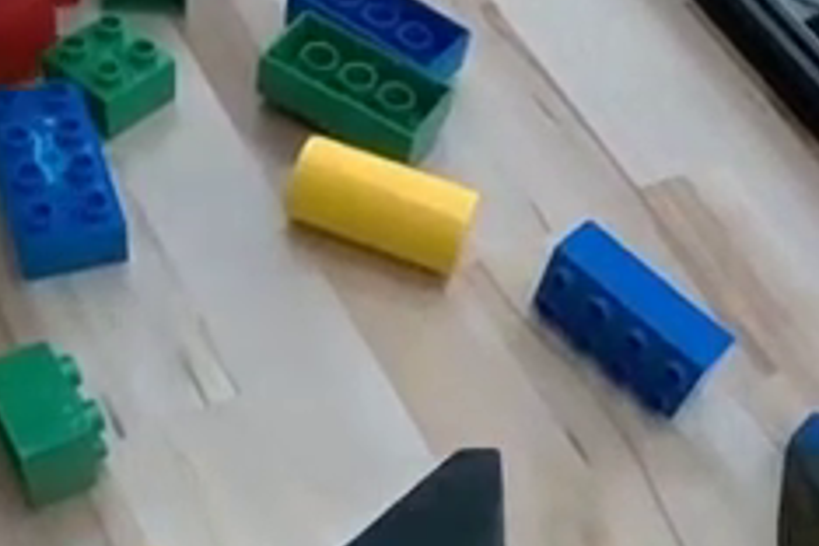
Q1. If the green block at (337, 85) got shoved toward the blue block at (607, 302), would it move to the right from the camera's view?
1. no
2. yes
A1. 2. yes

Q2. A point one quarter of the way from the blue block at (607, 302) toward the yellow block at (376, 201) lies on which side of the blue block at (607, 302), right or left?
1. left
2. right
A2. 1. left

